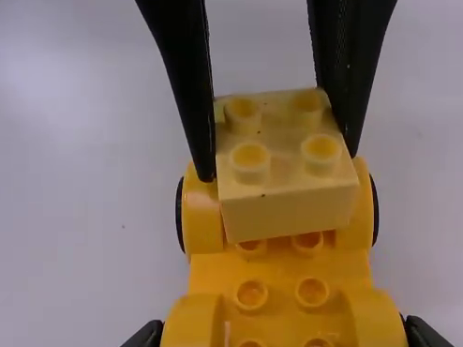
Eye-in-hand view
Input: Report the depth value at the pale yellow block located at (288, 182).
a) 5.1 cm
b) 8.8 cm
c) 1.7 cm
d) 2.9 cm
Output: b
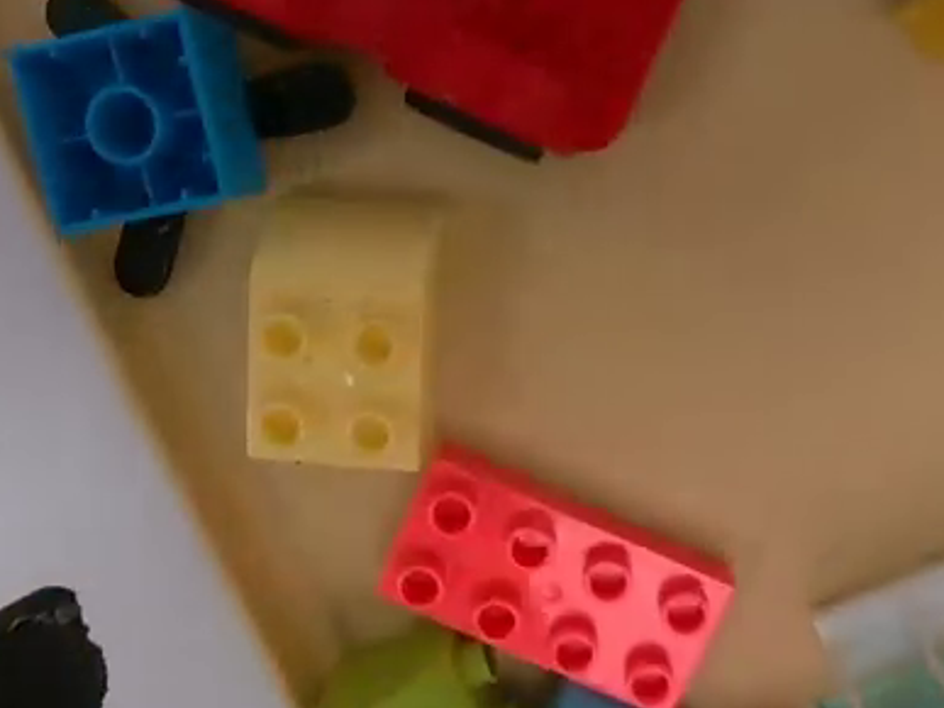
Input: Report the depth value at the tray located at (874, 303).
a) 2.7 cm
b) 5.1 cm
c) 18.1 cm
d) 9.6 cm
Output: c
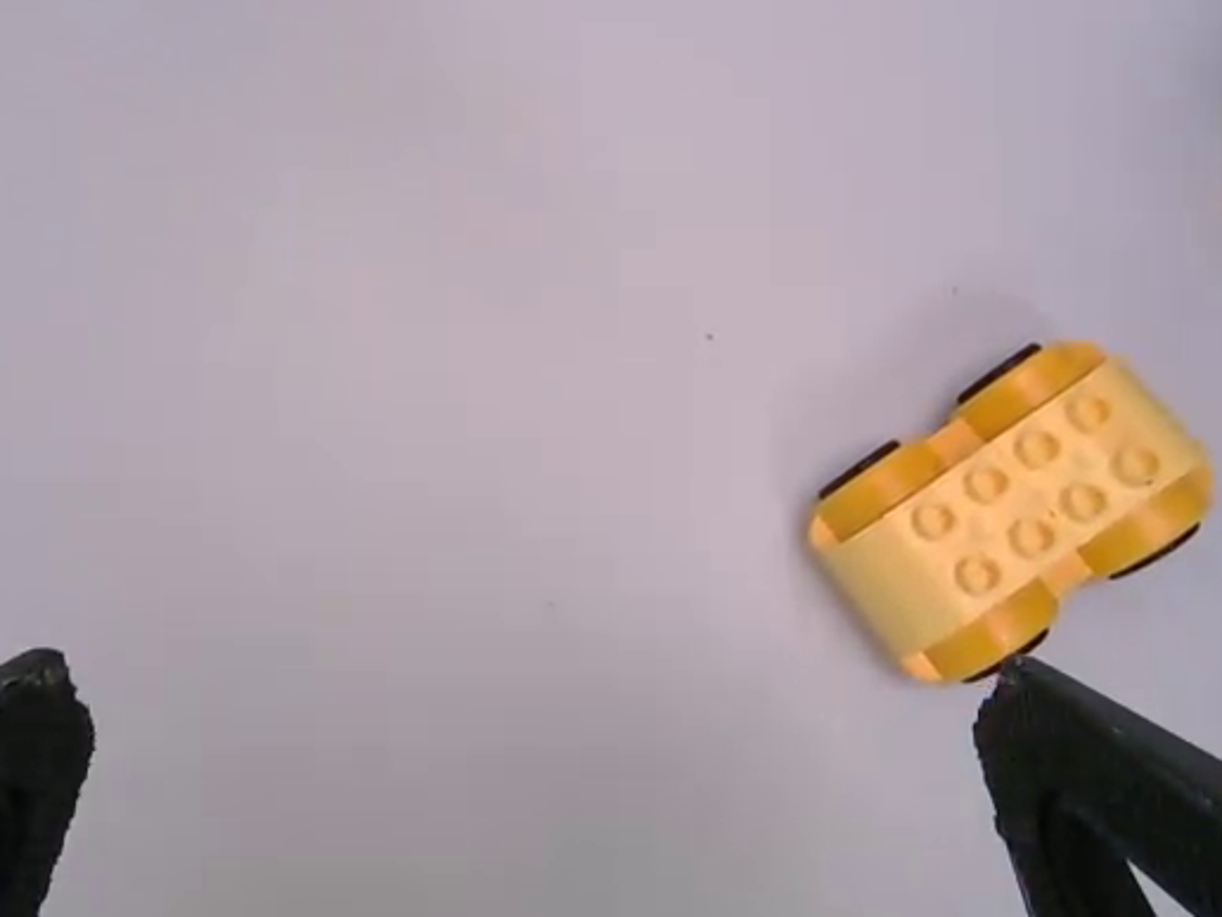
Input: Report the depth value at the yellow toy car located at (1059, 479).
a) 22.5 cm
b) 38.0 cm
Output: a
